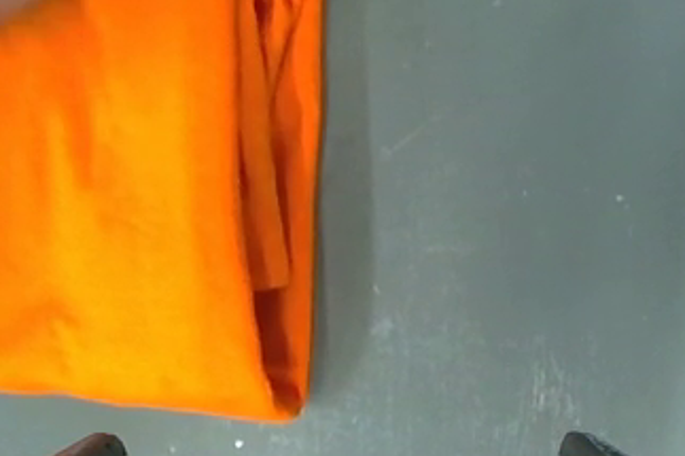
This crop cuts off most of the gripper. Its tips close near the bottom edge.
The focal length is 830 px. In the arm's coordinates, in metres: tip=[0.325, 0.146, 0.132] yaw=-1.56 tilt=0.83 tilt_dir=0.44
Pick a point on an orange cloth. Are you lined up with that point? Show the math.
Orange cloth: pixel (94, 208)
Where the gripper would land if lowered vertically: (503, 355)
Offset right in the image ≈ -0.120 m
Offset up in the image ≈ 0.043 m
Image right, in the arm's axes = (cos(yaw), sin(yaw)) = (cos(-1.56), sin(-1.56)) = (0.011, -1.000)
Image up, in the arm's axes = (-sin(yaw), cos(yaw)) = (1.000, 0.011)
Move = offset right · image right + offset up · image up = -0.120 · (0.011, -1.000) + 0.043 · (1.000, 0.011) = (0.042, 0.120) m
Goal = tip + move = (0.325, 0.146) + (0.042, 0.120) = (0.367, 0.266) m
Distance to move = √(0.042² + 0.120²) = 0.127 m
Lined up (within 0.02 m)? 0.127 ≥ 0.02, so no
